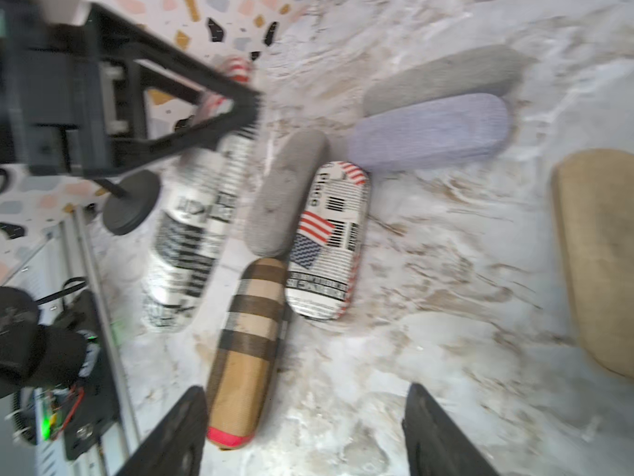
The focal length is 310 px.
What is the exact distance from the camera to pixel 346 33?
1.622 feet

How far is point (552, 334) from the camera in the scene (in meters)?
0.241

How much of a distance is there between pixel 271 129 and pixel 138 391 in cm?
35.8

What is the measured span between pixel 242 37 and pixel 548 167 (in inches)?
22.01

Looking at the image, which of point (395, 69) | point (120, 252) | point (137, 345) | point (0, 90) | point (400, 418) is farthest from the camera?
point (120, 252)

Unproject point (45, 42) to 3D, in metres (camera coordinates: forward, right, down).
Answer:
(0.112, -0.103, -0.069)

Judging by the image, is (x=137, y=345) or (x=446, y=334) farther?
(x=137, y=345)

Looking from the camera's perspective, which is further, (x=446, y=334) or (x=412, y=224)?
(x=412, y=224)

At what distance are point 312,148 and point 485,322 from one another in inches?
9.41

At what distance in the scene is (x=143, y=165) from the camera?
13.8 cm

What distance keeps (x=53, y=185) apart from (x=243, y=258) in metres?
0.435

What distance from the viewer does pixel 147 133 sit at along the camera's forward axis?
0.474 feet

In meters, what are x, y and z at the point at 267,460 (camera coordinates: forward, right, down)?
(0.275, -0.043, 0.177)

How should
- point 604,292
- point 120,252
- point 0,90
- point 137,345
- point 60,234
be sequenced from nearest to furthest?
point 0,90 < point 604,292 < point 137,345 < point 120,252 < point 60,234

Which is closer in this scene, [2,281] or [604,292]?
[604,292]

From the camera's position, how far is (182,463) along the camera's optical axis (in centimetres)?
8.0

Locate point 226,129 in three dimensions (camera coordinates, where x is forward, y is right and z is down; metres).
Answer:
(0.161, -0.048, -0.054)

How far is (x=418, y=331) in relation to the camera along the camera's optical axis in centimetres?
27.5

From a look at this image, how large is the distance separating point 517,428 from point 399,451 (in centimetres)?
8.3

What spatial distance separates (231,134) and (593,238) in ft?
0.827

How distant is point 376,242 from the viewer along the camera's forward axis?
1.059ft

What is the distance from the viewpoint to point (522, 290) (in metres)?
0.259

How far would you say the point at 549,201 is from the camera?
0.279 metres
